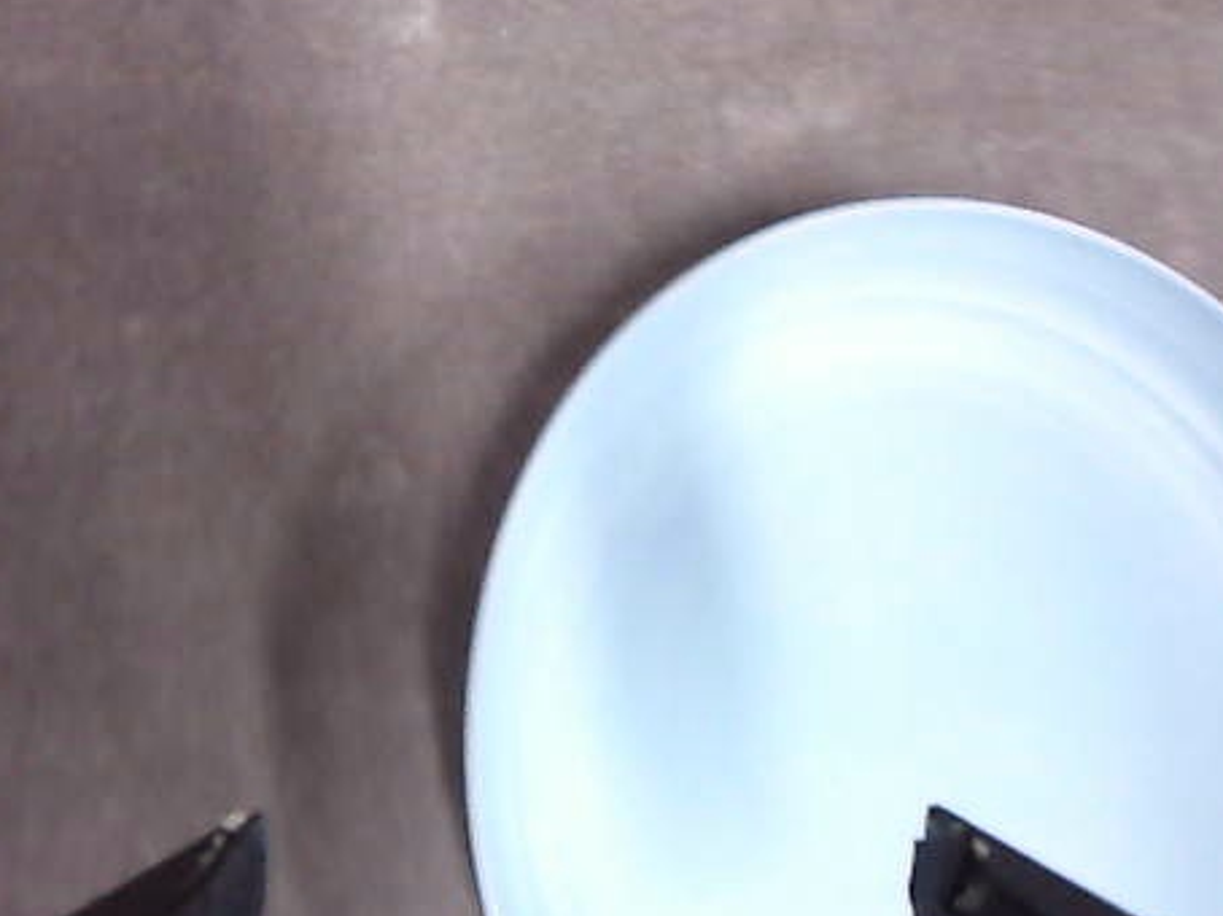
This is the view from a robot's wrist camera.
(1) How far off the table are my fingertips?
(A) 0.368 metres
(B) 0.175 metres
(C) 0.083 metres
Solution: C
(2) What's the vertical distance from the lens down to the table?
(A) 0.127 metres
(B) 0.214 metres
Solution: B
